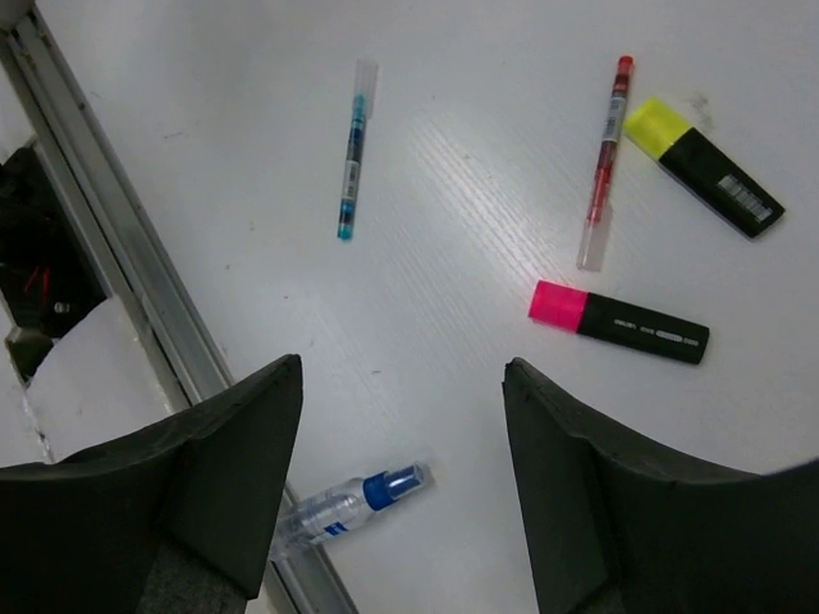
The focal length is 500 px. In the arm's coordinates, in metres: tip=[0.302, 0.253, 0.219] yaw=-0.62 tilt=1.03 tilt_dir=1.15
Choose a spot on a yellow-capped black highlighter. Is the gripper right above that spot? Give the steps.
Yellow-capped black highlighter: pixel (658, 128)
Spot straight below the gripper: (507, 369)
Offset right in the picture ≈ 0.098 m
Offset up in the picture ≈ 0.148 m
Picture right, in the arm's axes = (cos(yaw), sin(yaw)) = (cos(-0.62), sin(-0.62)) = (0.814, -0.581)
Picture up, in the arm's axes = (-sin(yaw), cos(yaw)) = (0.581, 0.814)
Move = offset right × picture right + offset up × picture up = 0.098 × (0.814, -0.581) + 0.148 × (0.581, 0.814) = (0.166, 0.064) m
Goal = tip + move = (0.302, 0.253) + (0.166, 0.064) = (0.468, 0.317) m
Distance to move = √(0.166² + 0.064²) = 0.178 m
Lined up (within 0.02 m)? 0.178 ≥ 0.02, so no
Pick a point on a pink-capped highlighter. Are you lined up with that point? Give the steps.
Pink-capped highlighter: pixel (590, 314)
Spot straight below the gripper: (507, 369)
Offset right in the picture ≈ 0.054 m
Offset up in the picture ≈ 0.034 m
Picture right, in the arm's axes = (cos(yaw), sin(yaw)) = (cos(-0.62), sin(-0.62)) = (0.814, -0.581)
Picture up, in the arm's axes = (-sin(yaw), cos(yaw)) = (0.581, 0.814)
Move = offset right × picture right + offset up × picture up = 0.054 × (0.814, -0.581) + 0.034 × (0.581, 0.814) = (0.064, -0.004) m
Goal = tip + move = (0.302, 0.253) + (0.064, -0.004) = (0.366, 0.249) m
Distance to move = √(0.064² + (-0.004)²) = 0.064 m
Lined up (within 0.02 m)? 0.064 ≥ 0.02, so no
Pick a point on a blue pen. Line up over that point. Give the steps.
Blue pen: pixel (365, 69)
Spot straight below the gripper: (507, 369)
Offset right in the picture ≈ -0.107 m
Offset up in the picture ≈ 0.234 m
Picture right, in the arm's axes = (cos(yaw), sin(yaw)) = (cos(-0.62), sin(-0.62)) = (0.814, -0.581)
Picture up, in the arm's axes = (-sin(yaw), cos(yaw)) = (0.581, 0.814)
Move = offset right × picture right + offset up × picture up = -0.107 × (0.814, -0.581) + 0.234 × (0.581, 0.814) = (0.049, 0.253) m
Goal = tip + move = (0.302, 0.253) + (0.049, 0.253) = (0.351, 0.506) m
Distance to move = √(0.049² + 0.253²) = 0.258 m
Already lined up (within 0.02 m)? 0.258 ≥ 0.02, so no
